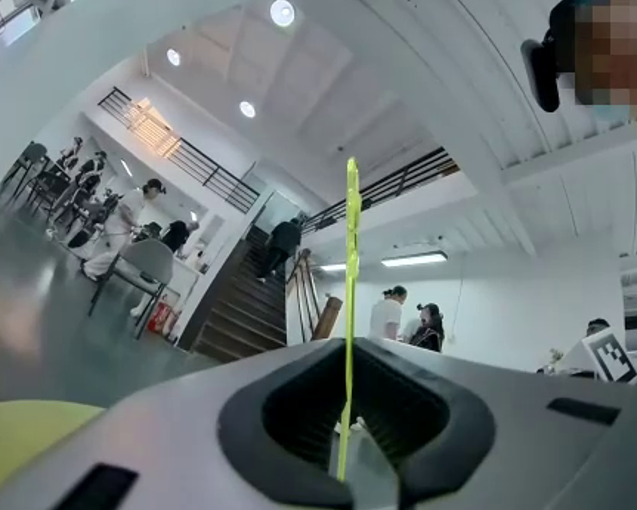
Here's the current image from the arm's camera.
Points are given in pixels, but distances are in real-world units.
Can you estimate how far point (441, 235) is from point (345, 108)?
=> 438.0 centimetres or so.
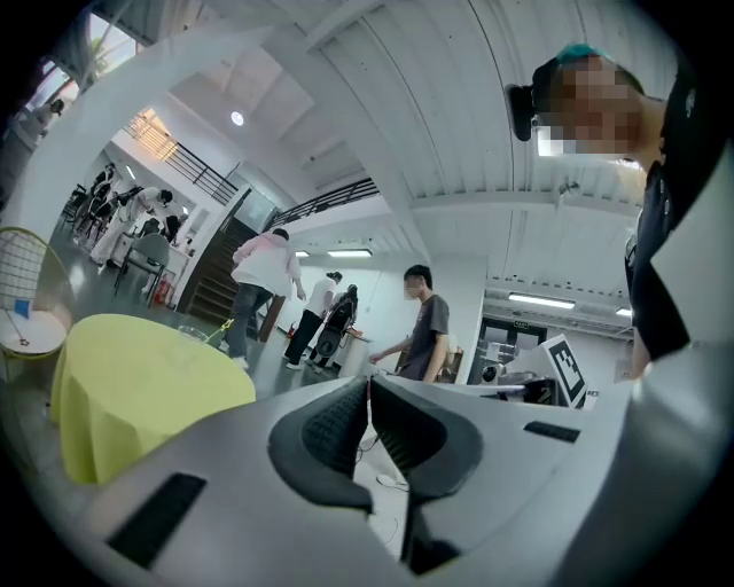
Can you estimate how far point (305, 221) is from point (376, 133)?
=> 268.1 centimetres or so.
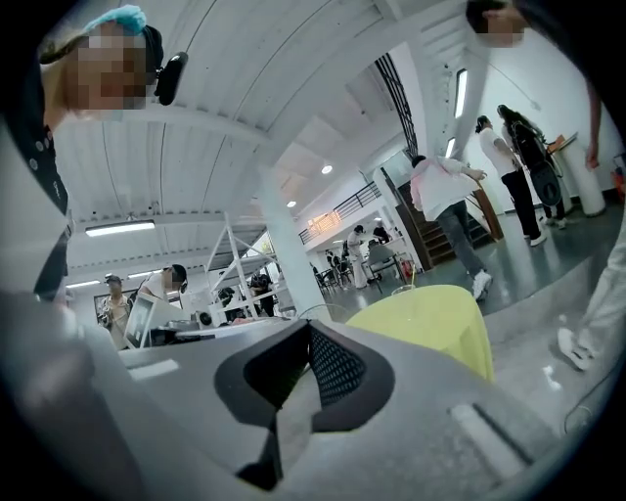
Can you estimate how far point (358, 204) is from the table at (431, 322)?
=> 696.3 centimetres or so.
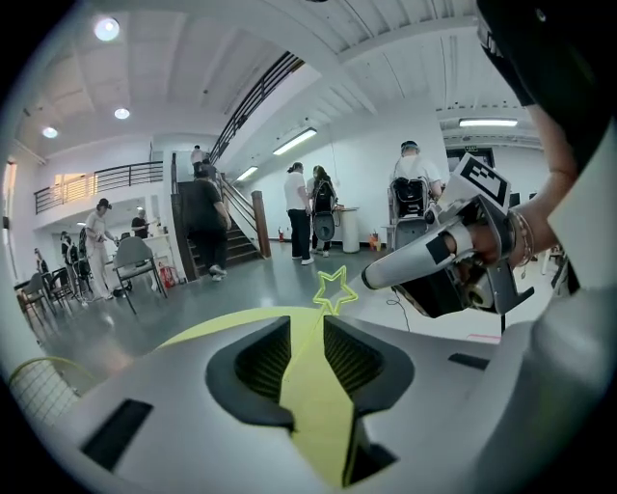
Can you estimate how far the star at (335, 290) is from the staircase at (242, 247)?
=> 211.3 centimetres or so.
